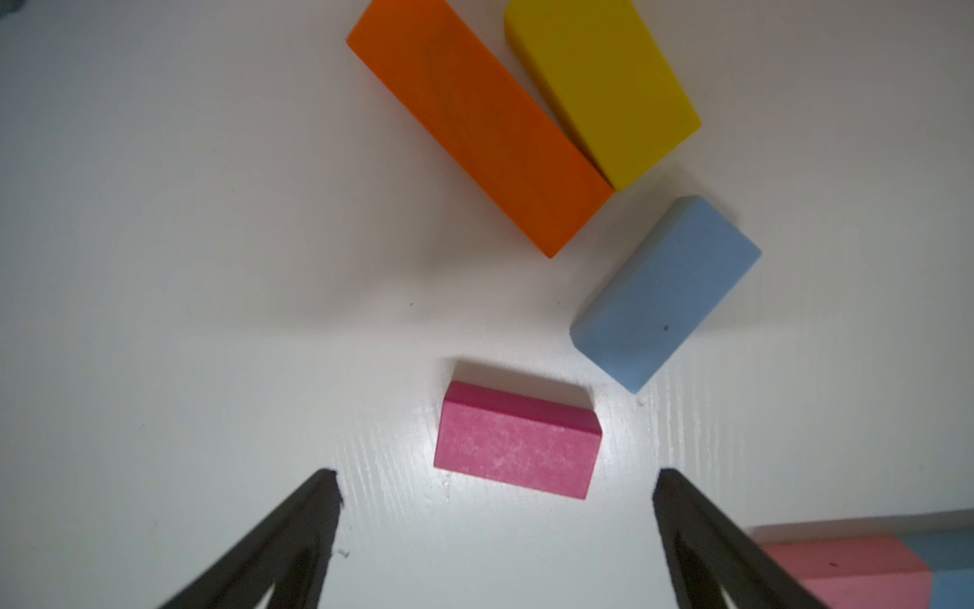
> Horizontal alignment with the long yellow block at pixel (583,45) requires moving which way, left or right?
Right
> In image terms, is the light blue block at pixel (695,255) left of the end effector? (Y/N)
N
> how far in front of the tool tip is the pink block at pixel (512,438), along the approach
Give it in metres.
0.031 m
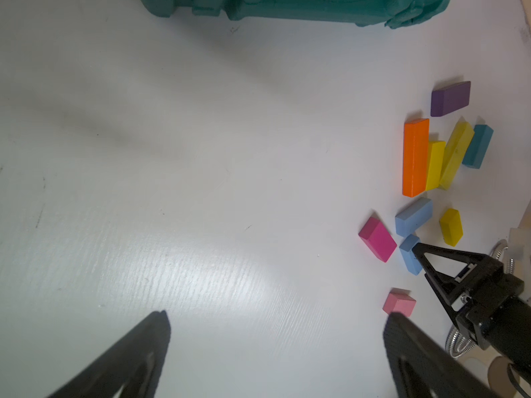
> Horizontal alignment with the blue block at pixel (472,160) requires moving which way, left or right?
Right
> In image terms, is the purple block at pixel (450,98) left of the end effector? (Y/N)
N
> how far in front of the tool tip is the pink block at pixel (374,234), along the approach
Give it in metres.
0.164 m
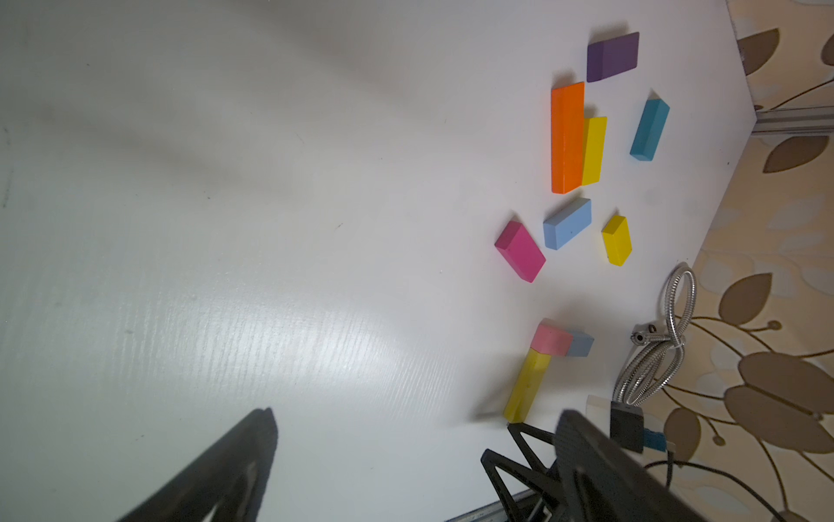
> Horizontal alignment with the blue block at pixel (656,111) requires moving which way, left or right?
Right
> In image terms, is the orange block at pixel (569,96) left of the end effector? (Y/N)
N
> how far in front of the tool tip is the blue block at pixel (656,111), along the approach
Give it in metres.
0.308 m
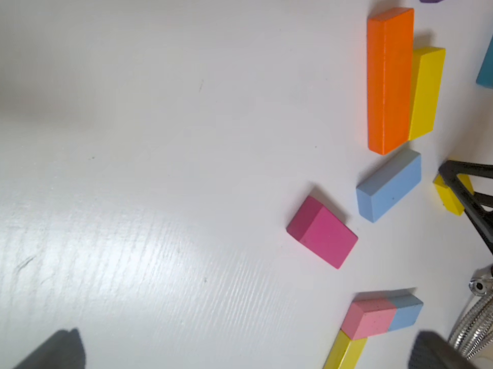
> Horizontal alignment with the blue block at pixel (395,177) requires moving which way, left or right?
Right
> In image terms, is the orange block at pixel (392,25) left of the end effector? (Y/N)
N
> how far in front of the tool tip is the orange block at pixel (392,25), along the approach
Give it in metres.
0.157 m
